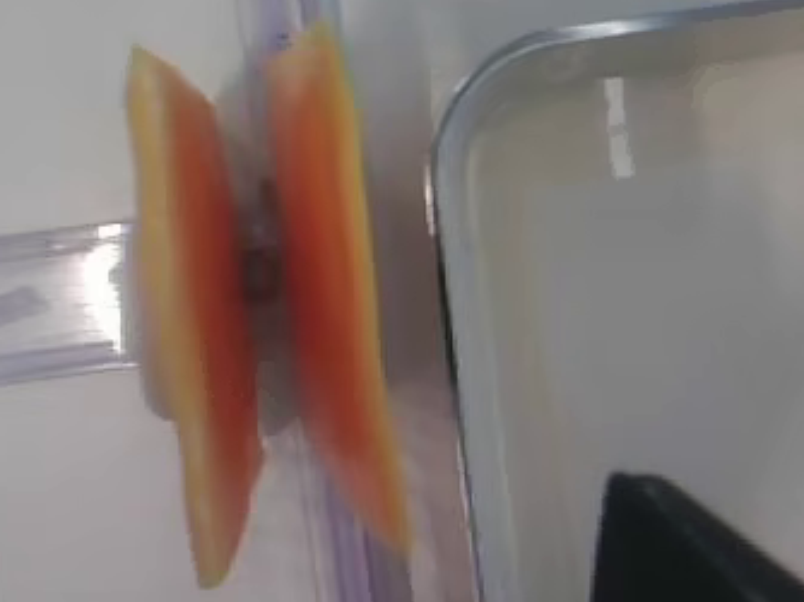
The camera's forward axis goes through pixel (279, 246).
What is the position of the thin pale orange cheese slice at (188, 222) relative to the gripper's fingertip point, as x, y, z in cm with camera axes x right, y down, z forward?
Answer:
(-1.5, -3.2, 6.7)
